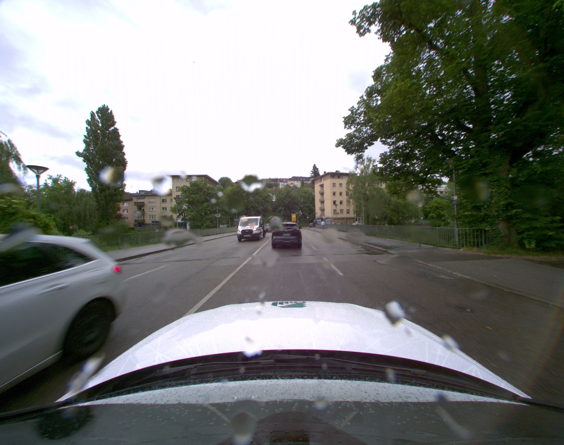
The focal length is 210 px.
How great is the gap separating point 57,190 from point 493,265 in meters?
79.4

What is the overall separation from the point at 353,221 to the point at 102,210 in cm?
7322

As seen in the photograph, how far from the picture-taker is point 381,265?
7215 millimetres

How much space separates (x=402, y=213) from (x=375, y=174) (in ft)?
160

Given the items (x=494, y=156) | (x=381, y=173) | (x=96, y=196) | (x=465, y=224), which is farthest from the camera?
(x=96, y=196)

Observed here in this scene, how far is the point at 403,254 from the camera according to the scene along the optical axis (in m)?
9.06

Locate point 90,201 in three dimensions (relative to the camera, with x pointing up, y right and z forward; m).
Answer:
(4.56, -46.55, 50.26)

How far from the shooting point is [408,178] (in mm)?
15421

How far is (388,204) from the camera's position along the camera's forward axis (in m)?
61.8

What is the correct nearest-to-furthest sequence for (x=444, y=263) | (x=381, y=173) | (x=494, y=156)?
(x=444, y=263) → (x=494, y=156) → (x=381, y=173)

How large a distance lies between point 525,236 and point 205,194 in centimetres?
5505

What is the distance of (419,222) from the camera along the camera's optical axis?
69.3 metres

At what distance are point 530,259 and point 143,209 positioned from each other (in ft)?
305

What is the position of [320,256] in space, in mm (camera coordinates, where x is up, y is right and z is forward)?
(-1553, 1531, 9424)

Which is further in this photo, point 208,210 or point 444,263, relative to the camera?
point 208,210

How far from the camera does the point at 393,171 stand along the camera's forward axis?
557 inches

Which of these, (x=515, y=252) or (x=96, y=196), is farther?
(x=96, y=196)

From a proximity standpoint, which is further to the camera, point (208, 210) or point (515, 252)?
point (208, 210)

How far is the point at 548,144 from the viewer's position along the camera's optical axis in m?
8.70

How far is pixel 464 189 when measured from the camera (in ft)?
31.9

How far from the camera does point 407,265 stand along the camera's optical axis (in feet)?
24.0

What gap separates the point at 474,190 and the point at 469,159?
1.39 metres

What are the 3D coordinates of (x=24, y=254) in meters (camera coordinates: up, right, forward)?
(-0.33, -2.61, 2.10)
